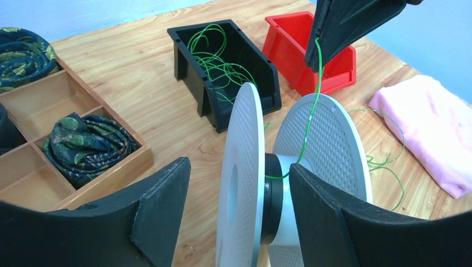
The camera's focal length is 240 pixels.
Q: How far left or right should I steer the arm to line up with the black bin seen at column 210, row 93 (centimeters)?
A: left by 4.2 centimeters
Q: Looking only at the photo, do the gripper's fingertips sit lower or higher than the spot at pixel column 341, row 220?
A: higher
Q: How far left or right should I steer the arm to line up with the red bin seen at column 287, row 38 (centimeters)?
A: right by 7.9 centimeters
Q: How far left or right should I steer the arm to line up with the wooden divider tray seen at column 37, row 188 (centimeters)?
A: left by 23.7 centimeters
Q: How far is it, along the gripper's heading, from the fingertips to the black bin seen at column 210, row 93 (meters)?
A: about 0.169 meters
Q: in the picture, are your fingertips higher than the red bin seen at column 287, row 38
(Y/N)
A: N
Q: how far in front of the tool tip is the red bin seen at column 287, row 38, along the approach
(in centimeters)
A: about 33.0 centimeters
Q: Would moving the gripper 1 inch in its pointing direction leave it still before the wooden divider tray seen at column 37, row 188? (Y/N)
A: Y
